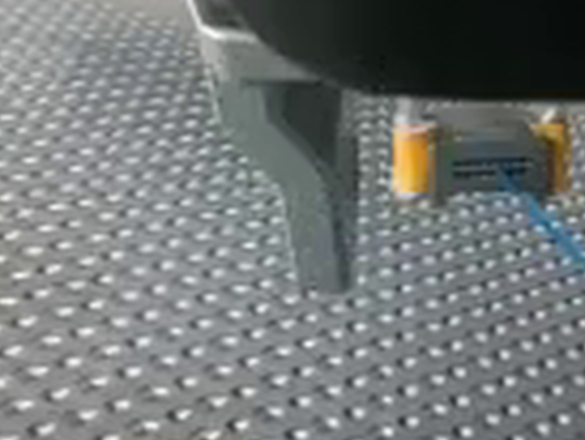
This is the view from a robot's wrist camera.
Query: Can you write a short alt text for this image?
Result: A grey gripper finger over a dimpled grey surface, with a small grey and orange object and a thin blue strand to the right.
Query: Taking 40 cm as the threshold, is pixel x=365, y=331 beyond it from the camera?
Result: Yes
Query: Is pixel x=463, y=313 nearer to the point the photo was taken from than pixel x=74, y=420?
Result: No
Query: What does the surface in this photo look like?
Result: It is a grey surface covered in a regular pattern of small bumps or holes that catch the light.
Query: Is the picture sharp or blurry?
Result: It is blurry and low in detail, with soft edges throughout.
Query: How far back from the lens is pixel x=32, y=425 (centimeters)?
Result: 43.1 cm
